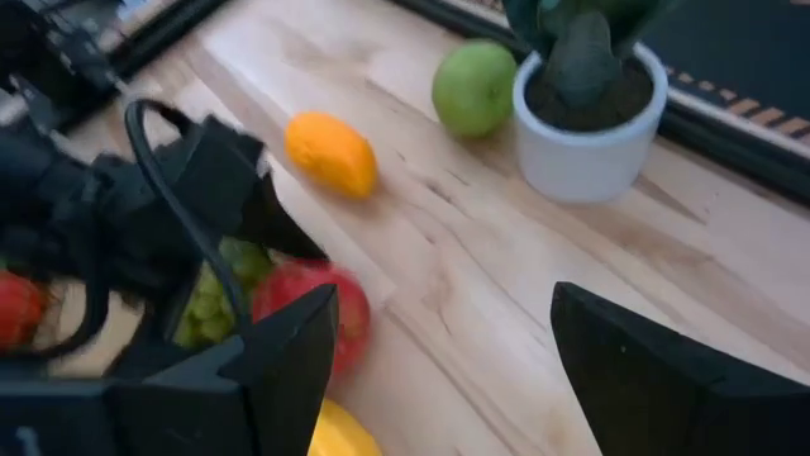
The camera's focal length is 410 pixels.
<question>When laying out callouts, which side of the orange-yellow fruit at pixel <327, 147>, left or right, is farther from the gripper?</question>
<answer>left</answer>
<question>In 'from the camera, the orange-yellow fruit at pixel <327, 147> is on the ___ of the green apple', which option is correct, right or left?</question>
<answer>left</answer>
